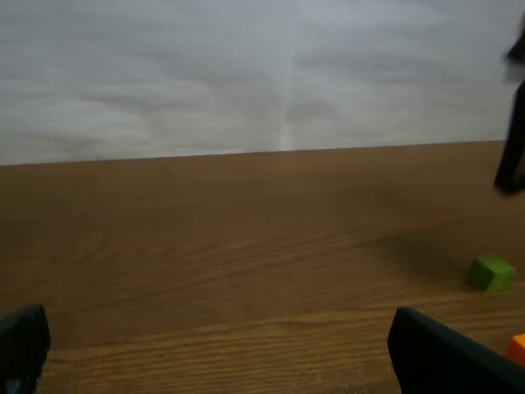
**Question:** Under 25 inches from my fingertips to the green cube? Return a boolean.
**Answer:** True

